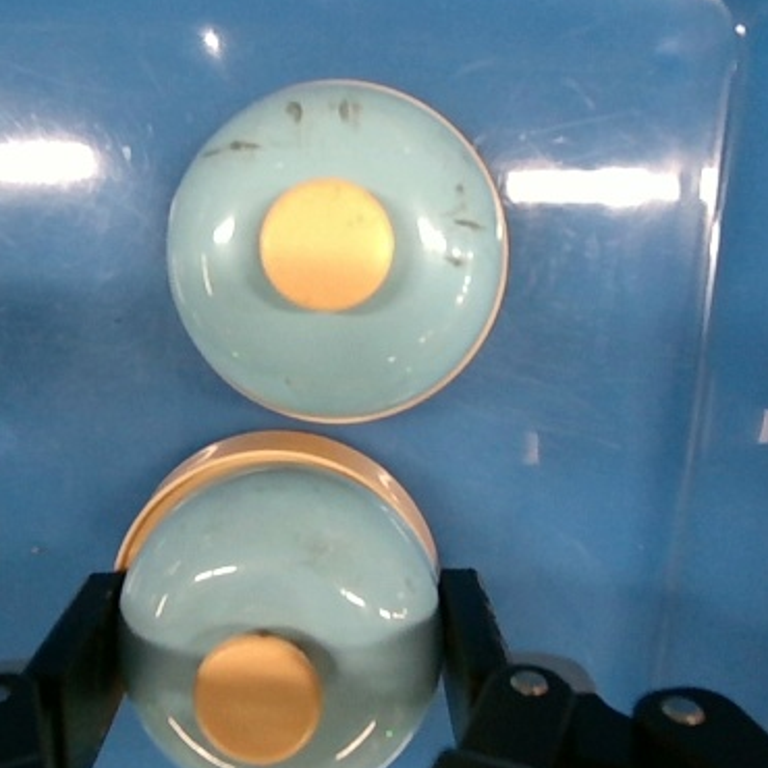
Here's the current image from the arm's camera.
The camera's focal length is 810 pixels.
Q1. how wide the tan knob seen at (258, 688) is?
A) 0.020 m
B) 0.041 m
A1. A

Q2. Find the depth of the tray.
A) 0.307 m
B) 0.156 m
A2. B

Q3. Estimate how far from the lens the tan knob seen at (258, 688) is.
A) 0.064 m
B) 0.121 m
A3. B

